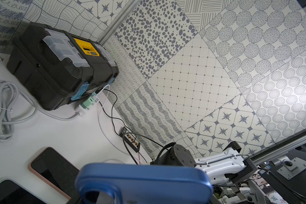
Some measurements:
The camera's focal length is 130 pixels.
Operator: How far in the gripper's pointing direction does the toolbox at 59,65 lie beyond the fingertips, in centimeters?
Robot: approx. 33.6 centimeters
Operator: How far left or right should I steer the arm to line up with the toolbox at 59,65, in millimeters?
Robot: left 240 millimeters
